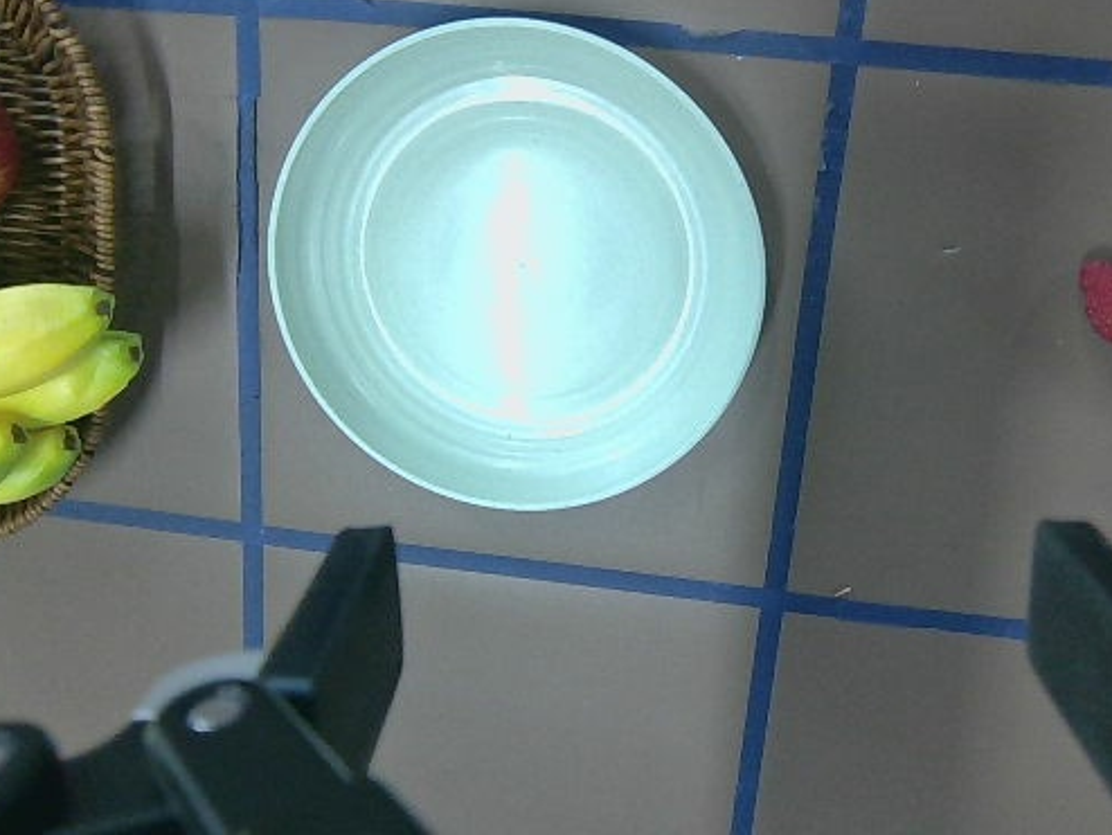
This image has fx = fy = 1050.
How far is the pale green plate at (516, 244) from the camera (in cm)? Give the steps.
Physical size ≈ 19.7 cm
Opposite edges: (290, 151), (741, 376)
Apparent size = √((741 - 290)² + (376 - 151)²) = 504 px
Depth = focal length · physical size / apparent size = 1050 · 19.7 / 504 = 41.0 cm
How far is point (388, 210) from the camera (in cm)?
42.7
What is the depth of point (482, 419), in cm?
44.6
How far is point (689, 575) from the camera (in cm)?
46.5
